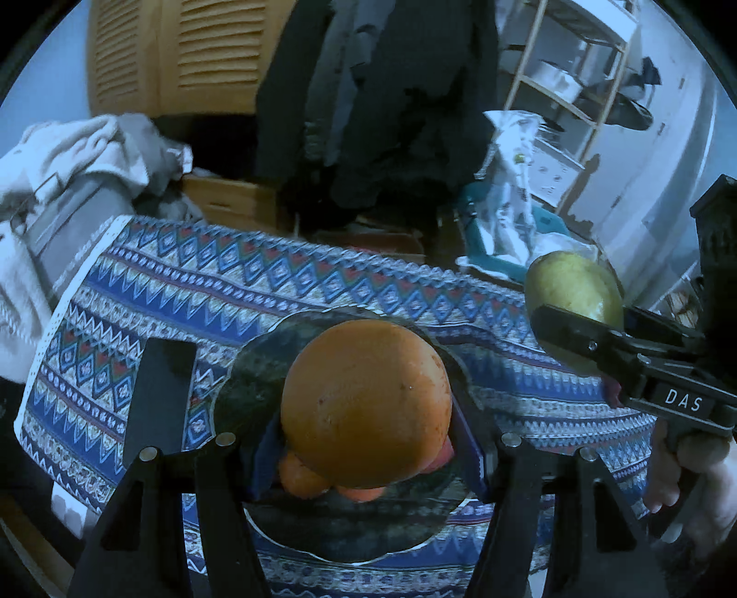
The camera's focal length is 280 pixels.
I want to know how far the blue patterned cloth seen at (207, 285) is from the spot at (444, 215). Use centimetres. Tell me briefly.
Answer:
Somewhere around 56.3cm.
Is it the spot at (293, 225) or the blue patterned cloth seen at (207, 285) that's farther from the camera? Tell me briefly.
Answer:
The spot at (293, 225) is farther.
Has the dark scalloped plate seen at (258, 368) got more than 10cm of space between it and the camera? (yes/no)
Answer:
yes
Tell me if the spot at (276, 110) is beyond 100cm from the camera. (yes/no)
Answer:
no
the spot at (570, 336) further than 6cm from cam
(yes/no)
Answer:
yes
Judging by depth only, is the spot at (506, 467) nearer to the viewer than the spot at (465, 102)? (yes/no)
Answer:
yes
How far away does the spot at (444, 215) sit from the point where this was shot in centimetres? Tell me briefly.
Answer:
The spot at (444, 215) sits about 65.8cm away.
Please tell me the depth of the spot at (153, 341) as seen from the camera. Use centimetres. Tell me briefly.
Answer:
That's 25.7cm.
